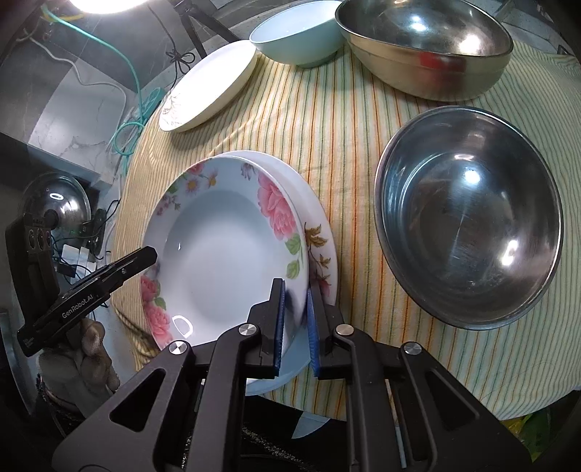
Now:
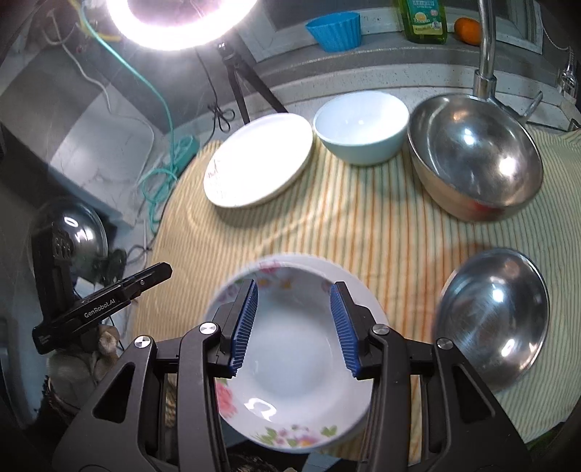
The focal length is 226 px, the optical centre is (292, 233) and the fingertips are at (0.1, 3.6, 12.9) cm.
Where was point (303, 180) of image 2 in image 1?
[248, 92]
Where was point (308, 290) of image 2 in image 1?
[233, 183]
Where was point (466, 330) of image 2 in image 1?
[439, 229]
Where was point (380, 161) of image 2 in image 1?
[323, 58]
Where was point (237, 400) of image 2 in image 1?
[170, 324]
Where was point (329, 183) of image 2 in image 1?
[272, 89]
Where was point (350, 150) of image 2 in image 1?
[282, 45]
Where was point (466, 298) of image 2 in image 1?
[431, 183]
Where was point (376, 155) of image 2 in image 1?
[314, 48]
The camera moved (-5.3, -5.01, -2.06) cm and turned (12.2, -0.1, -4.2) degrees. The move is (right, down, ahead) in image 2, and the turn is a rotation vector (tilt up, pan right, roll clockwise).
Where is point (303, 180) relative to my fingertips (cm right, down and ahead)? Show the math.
Match in image 1: (248, 92)
Lens distortion: too large to triangulate
Depth ≈ 26.8 cm
Right of the camera = (x - centre x) * depth / focal length = (303 - 292) * 26.8 / 226 = 1.3 cm
Down from the camera = (y - centre y) * depth / focal length = (180 - 233) * 26.8 / 226 = -6.3 cm
From the fingertips = (right, down, depth) - fingertips = (1.3, -6.3, 26.8) - (0.1, 3.6, 12.9) = (1.2, -9.9, 13.9) cm
Is that point where the fingertips would close? no
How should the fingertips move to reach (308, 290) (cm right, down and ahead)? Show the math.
Match in image 1: (233, 183)
Lens distortion: small
Without the rotation = (233, 183) rotated by (-12.2, 0.1, 4.2) degrees = (237, 228)
Shift in x = 237 - 308 = -71 px
Pixels from centre = 237 - 292 = -55 px
Depth = (focal length * move right - pixels from centre * move ahead) / shift = (226 * (-5.3) - (-55) * (-2.06)) / (-71) = (-1197.8 - 113.3) / (-71) = -1311.1 / (-71) = 18.5 cm
Right of the camera ≈ 1.4 cm
Down from the camera ≈ 4.8 cm
From the fingertips = (right, down, depth) - fingertips = (1.4, 4.8, 18.5) - (0.1, 3.6, 12.9) = (1.3, 1.2, 5.6) cm
Is that point where the fingertips would close? no
